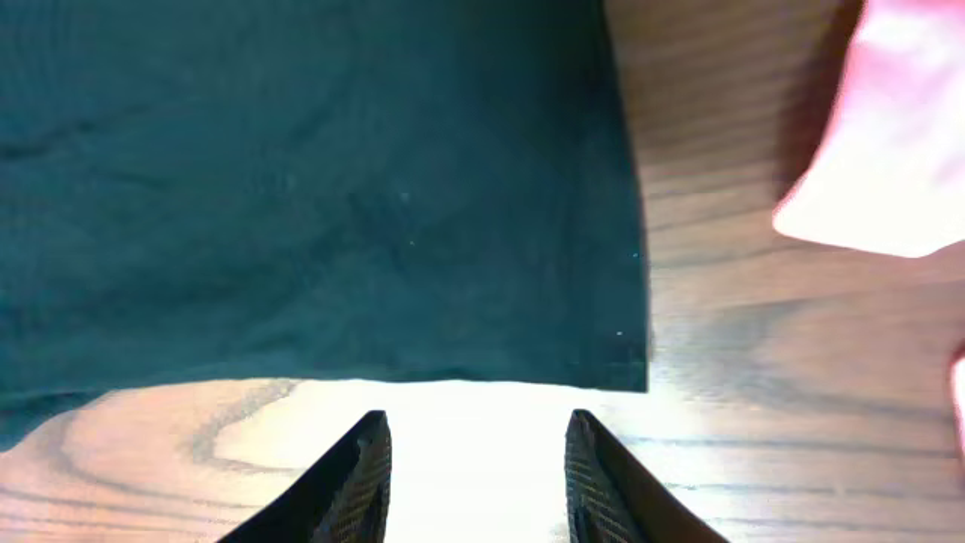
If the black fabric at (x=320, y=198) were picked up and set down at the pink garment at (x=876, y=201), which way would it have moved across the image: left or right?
Right.
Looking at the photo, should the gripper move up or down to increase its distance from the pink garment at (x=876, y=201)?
Down.
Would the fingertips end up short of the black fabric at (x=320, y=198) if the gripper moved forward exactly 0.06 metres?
Yes.
